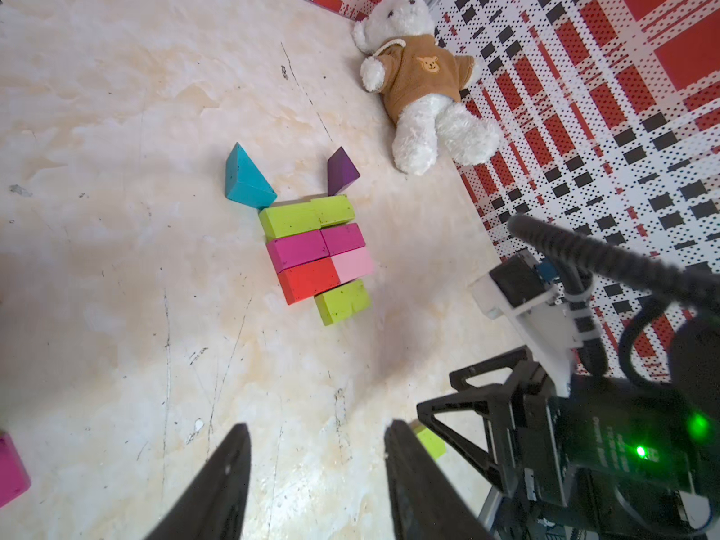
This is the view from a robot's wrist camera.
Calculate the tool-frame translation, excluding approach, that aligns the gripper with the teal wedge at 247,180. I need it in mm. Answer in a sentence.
Correction is 63 millimeters to the left and 30 millimeters up.
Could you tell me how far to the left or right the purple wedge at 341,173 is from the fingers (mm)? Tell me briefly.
28 millimeters to the right, roughly.
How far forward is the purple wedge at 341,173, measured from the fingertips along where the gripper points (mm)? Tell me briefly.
Something like 303 millimeters.
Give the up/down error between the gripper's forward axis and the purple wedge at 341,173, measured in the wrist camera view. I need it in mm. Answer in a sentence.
Move 18 millimeters up.
